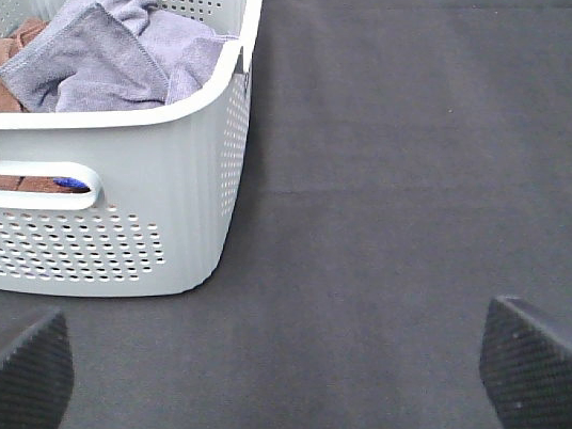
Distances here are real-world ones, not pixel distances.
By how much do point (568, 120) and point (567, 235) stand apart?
0.521 feet

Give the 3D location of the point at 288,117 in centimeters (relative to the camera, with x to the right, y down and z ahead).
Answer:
(0.3, -10.0, 54.0)

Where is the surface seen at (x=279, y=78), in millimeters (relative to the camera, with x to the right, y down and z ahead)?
(-8, -150, 579)

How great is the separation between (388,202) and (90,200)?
0.898ft

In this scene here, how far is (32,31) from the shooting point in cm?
50.1

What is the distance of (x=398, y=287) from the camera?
42.2 centimetres

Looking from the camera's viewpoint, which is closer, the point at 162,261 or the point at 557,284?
the point at 162,261

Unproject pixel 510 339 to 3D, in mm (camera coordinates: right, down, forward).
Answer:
(46, 26, 110)

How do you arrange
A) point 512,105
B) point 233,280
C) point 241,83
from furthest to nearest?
point 512,105 > point 233,280 > point 241,83

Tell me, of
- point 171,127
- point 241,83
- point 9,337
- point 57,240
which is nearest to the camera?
point 9,337

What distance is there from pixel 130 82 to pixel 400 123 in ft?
0.887

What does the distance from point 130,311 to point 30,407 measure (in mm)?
303

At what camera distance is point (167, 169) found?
0.283 metres

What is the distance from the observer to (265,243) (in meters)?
0.440

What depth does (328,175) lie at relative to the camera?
492 millimetres

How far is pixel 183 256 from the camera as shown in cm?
36.0

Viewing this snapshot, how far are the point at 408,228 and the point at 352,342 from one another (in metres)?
0.120

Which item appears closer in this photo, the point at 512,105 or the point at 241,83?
the point at 241,83

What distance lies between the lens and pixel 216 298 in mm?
405

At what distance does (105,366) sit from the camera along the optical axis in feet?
1.206

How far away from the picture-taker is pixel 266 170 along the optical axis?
0.493 m

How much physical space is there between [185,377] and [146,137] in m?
0.184

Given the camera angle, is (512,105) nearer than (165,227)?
No
